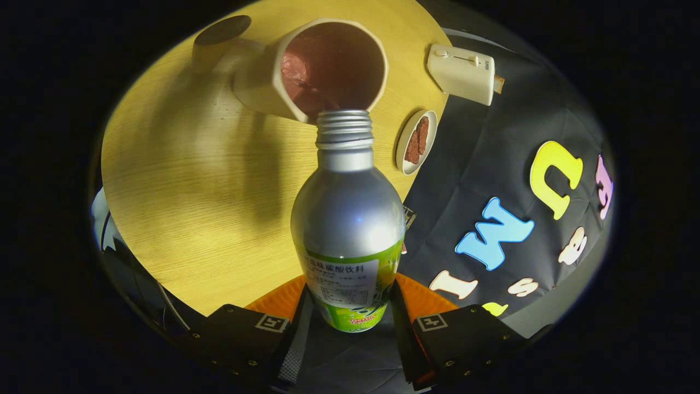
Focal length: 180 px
The spot at (257, 259) is how far from the camera in millimetres?
Answer:
About 287 mm.
For the log: distance between the spot at (458, 114) and the spot at (411, 123) in millimetres?
Answer:
About 437 mm.
What is the depth separation between the spot at (407, 308) and the spot at (482, 262), the farther of the two in millimetres?
Answer:
About 569 mm.
For the spot at (458, 114) and the spot at (411, 123), whose distance to the camera is larger?
Answer:
The spot at (458, 114).
